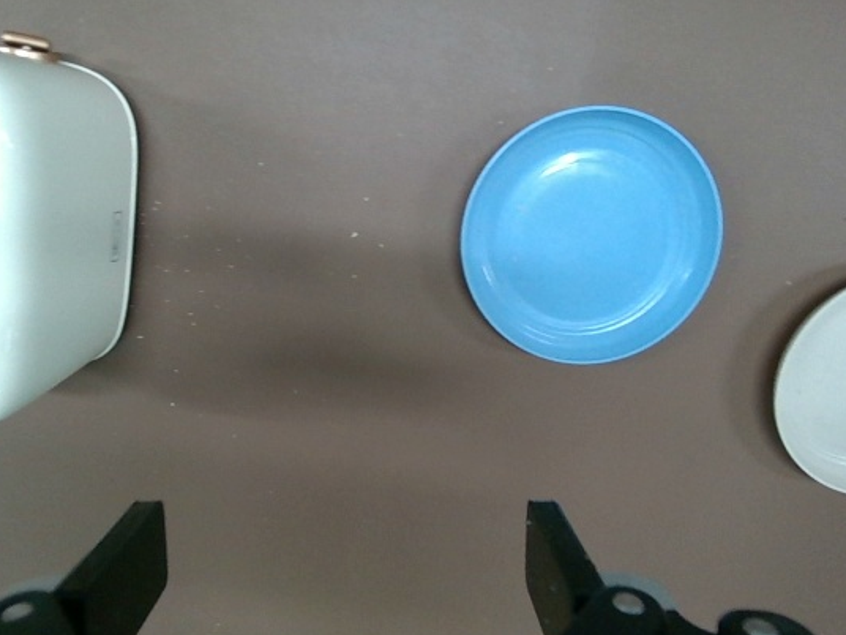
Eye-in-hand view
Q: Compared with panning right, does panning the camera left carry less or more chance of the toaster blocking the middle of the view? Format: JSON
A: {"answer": "more"}
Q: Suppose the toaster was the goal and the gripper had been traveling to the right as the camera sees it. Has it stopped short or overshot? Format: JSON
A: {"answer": "overshot"}
